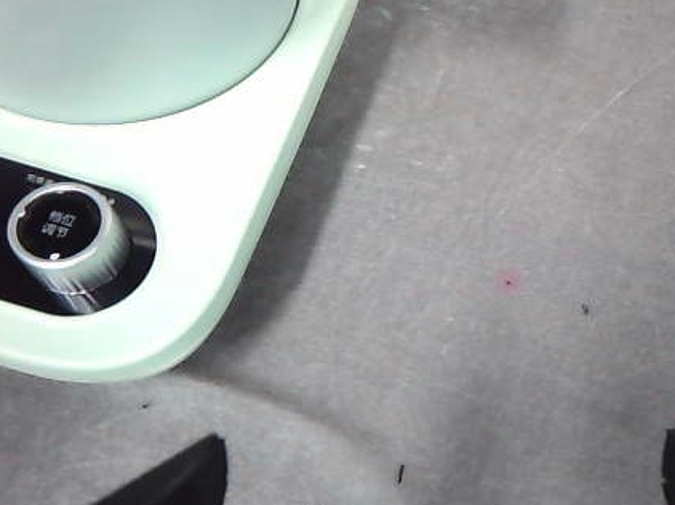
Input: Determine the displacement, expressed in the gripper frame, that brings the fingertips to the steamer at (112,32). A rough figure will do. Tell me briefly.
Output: Should be 109 mm left, 63 mm up and 147 mm forward.
